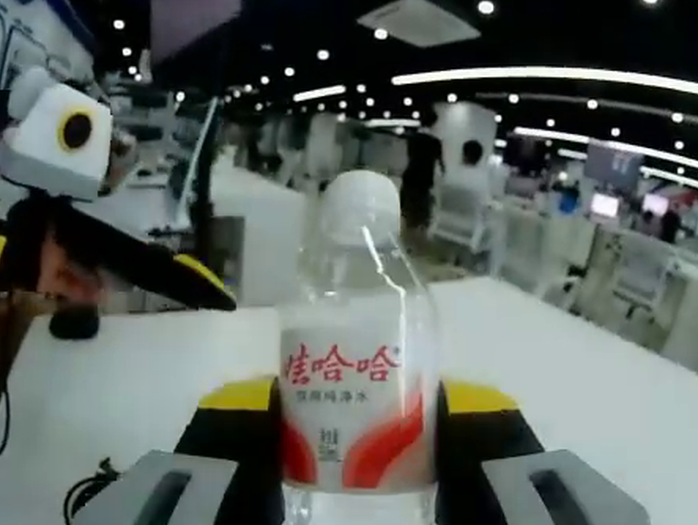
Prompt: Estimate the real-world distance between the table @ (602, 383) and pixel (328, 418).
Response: 65 cm

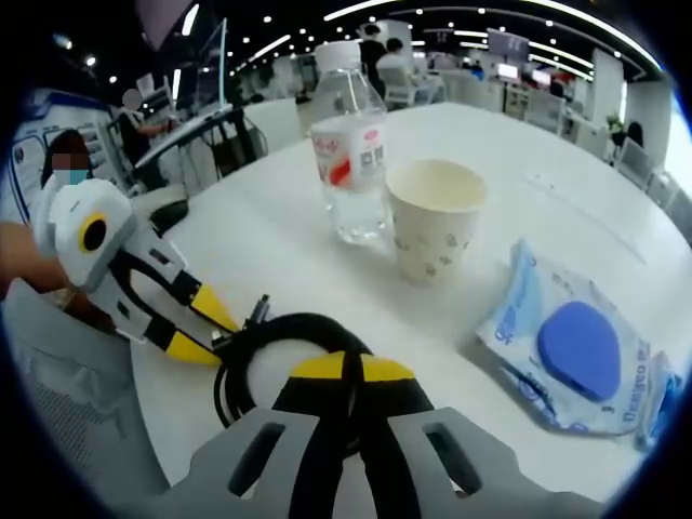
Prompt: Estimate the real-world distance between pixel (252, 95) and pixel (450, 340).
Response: 506 cm

